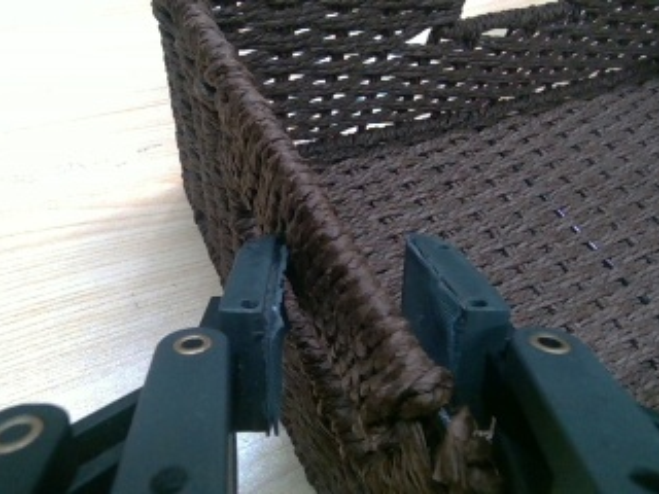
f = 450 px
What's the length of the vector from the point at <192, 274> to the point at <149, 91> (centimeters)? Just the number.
14.3
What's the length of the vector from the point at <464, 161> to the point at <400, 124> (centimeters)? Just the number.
4.4
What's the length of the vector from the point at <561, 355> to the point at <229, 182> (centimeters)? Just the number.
12.0
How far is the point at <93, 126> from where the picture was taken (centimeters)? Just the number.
25.7
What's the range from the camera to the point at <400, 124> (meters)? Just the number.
0.268
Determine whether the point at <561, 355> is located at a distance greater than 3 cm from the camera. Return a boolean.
true
